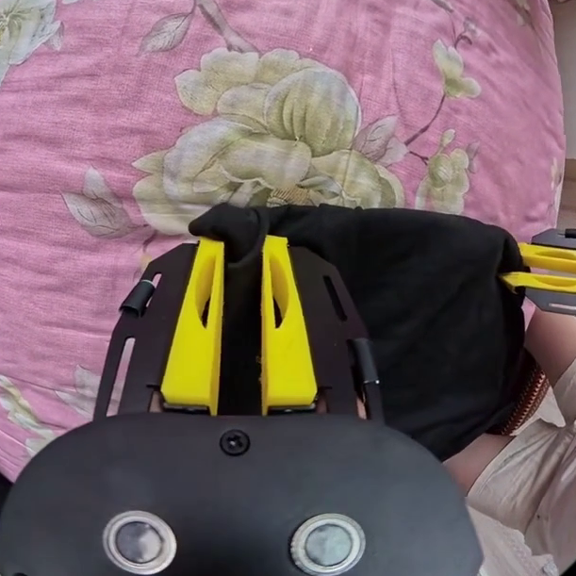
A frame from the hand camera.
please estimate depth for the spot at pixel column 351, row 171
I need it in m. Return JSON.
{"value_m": 0.190}
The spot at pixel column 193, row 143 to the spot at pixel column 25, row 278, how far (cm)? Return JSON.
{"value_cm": 18.2}
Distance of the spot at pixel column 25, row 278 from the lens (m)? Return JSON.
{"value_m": 0.151}
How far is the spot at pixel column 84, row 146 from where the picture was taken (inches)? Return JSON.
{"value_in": 5.2}
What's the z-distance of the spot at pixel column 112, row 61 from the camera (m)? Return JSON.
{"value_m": 0.112}
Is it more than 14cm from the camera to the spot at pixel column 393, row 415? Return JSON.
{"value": true}
